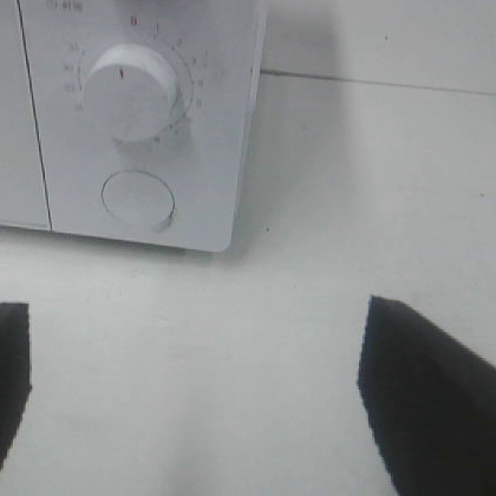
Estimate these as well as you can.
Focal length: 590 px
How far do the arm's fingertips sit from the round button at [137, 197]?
about 6.6in

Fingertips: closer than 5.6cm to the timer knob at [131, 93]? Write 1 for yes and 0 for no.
0

